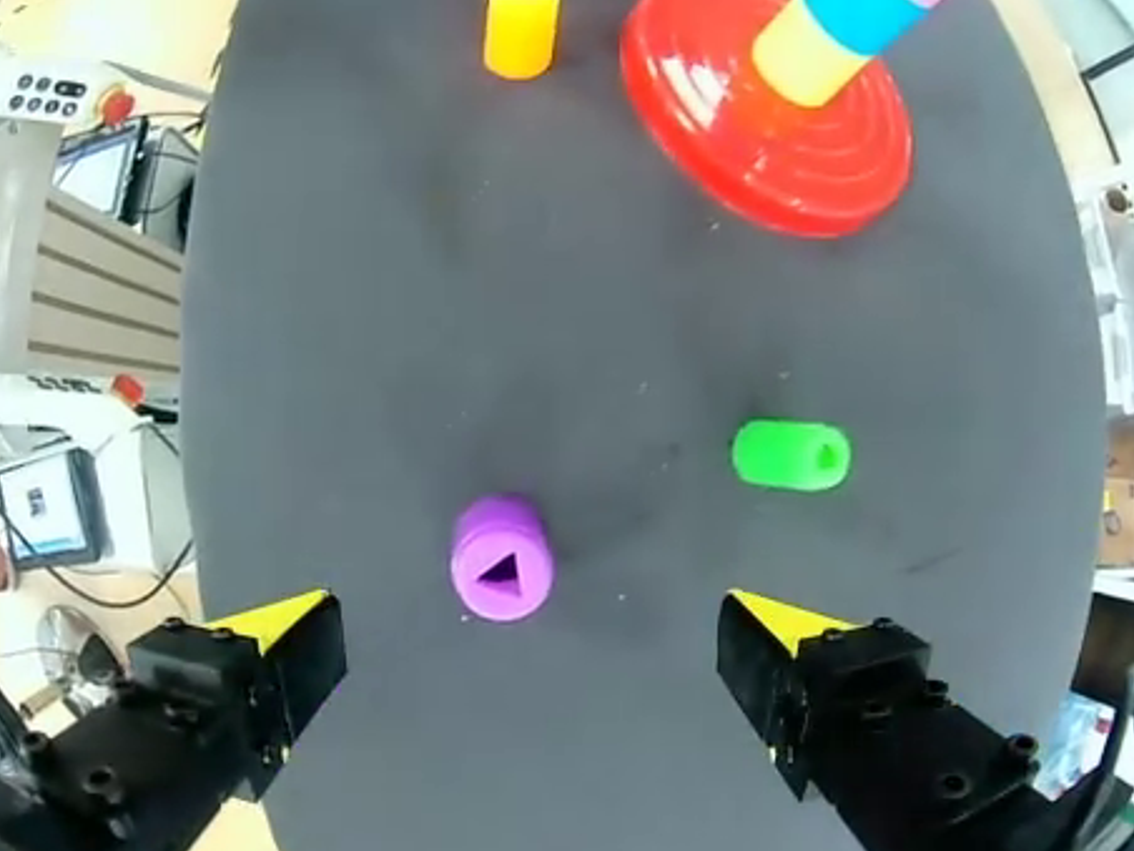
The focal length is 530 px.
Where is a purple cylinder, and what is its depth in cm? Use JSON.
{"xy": [503, 558], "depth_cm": 16.5}
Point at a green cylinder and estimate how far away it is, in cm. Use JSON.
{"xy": [791, 458], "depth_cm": 18.1}
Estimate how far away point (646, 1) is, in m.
0.200
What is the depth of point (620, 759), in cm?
21.8
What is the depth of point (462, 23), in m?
0.212
